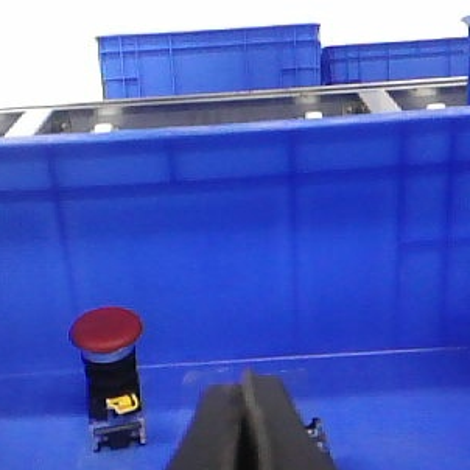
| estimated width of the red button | 4cm |
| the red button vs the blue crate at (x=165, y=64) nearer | The red button |
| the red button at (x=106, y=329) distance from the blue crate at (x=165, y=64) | 112cm |
